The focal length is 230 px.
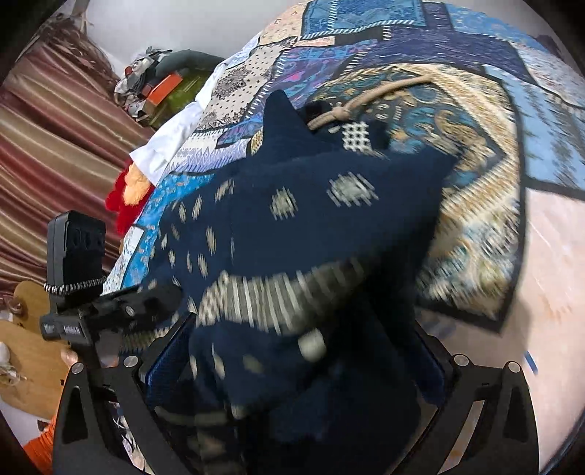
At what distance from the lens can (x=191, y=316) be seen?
9.8 cm

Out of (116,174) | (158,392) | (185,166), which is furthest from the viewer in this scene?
(116,174)

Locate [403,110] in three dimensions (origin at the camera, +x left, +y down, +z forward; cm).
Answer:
(-6.8, -8.5, 11.1)

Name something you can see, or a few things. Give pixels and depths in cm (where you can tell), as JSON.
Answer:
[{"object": "beige cord", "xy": [366, 99]}, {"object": "bedspread", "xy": [475, 154], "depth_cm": 8.4}, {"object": "white cloth", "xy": [172, 143], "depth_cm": 47.4}]

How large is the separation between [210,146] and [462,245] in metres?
0.36

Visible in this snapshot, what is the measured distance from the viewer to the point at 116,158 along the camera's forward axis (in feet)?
4.02

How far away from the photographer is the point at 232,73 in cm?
39.0

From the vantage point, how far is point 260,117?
0.26 metres

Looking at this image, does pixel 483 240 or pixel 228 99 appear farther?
pixel 228 99

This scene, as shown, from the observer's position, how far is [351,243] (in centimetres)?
6.2

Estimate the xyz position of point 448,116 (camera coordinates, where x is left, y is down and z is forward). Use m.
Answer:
(-0.091, -0.078, 0.094)

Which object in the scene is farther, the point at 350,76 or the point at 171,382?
the point at 350,76

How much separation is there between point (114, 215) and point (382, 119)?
1.79m

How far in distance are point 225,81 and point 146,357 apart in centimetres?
54.6

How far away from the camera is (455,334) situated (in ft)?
0.29

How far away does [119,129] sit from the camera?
44.93 inches

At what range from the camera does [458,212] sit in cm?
8.9

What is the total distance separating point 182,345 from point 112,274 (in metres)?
0.43
